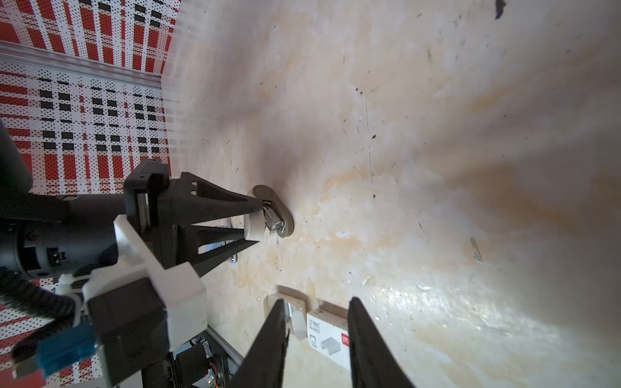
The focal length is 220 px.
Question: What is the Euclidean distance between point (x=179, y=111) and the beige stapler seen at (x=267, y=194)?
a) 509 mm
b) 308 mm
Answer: a

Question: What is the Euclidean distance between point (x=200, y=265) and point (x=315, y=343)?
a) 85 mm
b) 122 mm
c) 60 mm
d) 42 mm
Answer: b

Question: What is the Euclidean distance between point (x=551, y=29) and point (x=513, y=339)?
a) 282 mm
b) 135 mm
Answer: b

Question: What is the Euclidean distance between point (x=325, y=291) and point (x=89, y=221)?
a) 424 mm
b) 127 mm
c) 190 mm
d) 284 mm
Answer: c

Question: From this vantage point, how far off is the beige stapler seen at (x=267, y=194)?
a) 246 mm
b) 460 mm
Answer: a

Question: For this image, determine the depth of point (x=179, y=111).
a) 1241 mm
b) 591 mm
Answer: b

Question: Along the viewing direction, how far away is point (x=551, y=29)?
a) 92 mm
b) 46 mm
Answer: a

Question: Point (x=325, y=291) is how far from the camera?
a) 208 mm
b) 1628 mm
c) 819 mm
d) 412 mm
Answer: a

